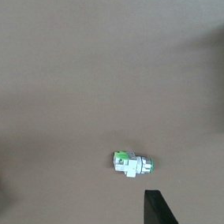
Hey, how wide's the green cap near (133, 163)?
37 mm

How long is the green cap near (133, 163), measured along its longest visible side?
69 mm

